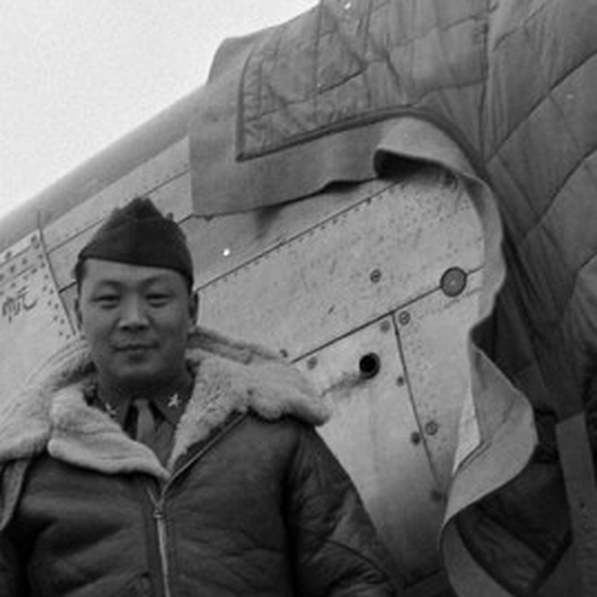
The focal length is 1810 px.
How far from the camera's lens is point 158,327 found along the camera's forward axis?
2.75 m

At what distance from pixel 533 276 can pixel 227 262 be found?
70 cm

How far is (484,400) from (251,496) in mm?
647

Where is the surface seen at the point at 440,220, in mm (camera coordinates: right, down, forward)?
(269, -146, 3448)

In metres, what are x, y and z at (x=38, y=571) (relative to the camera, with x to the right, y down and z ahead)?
(-0.38, 0.40, 2.62)

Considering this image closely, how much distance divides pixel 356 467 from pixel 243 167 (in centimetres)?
70

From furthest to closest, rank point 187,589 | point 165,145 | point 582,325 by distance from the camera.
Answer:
1. point 165,145
2. point 582,325
3. point 187,589

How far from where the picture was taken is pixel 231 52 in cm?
394

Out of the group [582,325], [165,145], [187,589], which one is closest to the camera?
[187,589]

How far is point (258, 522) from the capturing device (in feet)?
8.54

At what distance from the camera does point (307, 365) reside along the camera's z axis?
3.52 meters

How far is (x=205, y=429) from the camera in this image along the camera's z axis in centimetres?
266

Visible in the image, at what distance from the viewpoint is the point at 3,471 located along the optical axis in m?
2.70

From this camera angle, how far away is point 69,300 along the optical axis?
3981 mm

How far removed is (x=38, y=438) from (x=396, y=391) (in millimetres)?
913

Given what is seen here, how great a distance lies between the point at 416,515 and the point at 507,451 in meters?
0.36

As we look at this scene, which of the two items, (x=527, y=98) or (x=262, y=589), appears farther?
(x=527, y=98)

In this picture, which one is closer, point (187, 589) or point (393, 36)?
point (187, 589)

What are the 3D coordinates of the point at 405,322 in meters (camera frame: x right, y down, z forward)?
(0.20, 0.05, 3.44)

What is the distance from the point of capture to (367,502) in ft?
11.1

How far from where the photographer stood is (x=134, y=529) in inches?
101

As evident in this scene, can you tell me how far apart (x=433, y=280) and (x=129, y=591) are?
43.9 inches
